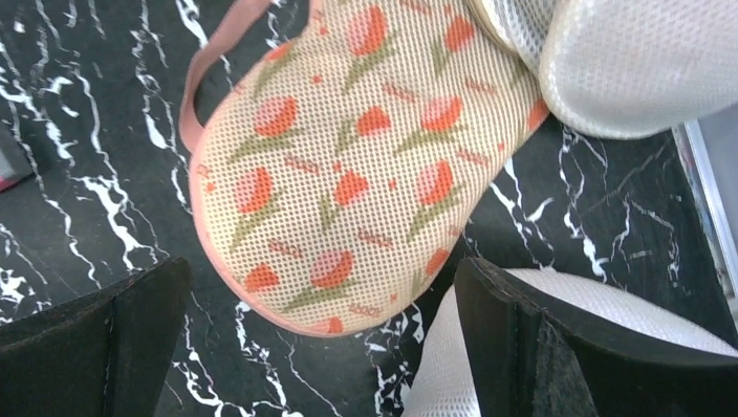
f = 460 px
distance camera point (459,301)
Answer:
15 cm
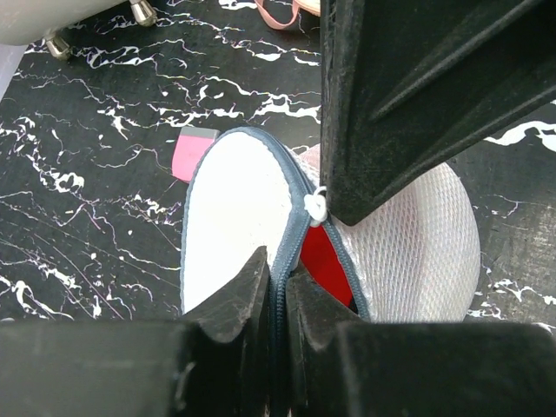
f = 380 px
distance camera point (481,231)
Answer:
28 cm
